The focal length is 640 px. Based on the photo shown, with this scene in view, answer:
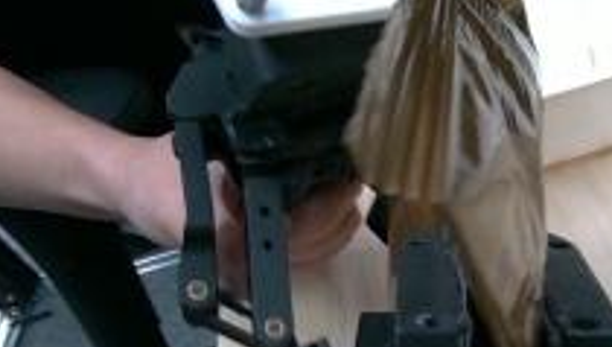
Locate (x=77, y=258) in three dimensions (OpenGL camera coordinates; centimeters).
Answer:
(-16.9, -6.5, -51.2)

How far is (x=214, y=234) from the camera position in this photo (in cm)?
18.4

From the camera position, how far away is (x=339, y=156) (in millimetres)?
211

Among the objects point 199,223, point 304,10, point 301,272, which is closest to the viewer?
point 304,10

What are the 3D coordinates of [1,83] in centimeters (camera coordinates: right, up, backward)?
(-16.2, 4.8, -38.4)

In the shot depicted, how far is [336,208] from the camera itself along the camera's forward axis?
0.24 m

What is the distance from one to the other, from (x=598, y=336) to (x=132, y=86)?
432 mm

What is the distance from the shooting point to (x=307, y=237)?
241 millimetres

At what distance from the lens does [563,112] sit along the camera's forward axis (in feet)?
0.89

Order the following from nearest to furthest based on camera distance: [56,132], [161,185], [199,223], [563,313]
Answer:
[563,313]
[199,223]
[161,185]
[56,132]

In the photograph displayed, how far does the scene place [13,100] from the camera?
0.37 meters

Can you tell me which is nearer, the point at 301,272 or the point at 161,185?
the point at 161,185

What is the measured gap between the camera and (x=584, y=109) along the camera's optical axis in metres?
0.27

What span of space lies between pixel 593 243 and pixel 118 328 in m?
0.41

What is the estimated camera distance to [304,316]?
294mm

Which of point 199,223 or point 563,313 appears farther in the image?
point 199,223

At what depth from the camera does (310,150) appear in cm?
20.2

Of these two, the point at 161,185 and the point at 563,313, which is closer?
the point at 563,313

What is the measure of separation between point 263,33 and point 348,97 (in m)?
0.05

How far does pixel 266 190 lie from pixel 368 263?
125 millimetres

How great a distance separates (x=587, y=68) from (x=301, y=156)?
8.67 inches

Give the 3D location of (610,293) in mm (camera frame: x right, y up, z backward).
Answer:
(123, -48, -238)

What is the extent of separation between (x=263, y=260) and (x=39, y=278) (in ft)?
4.83
